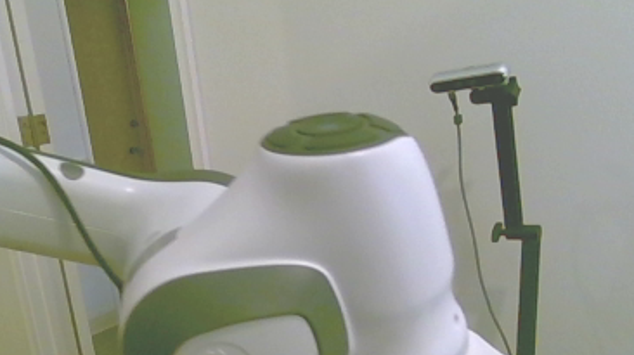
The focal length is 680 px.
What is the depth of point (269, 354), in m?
0.313
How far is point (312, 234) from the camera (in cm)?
30.9
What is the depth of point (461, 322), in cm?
35.7
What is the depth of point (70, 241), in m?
0.411
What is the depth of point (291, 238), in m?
0.310
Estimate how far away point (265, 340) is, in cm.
30.9
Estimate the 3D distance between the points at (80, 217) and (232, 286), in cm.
14.3
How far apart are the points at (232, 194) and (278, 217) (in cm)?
2.7
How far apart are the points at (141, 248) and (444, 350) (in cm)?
16.5
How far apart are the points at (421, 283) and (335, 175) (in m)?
0.070
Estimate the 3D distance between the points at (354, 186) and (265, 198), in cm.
4.0
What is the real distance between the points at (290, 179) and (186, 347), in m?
0.089
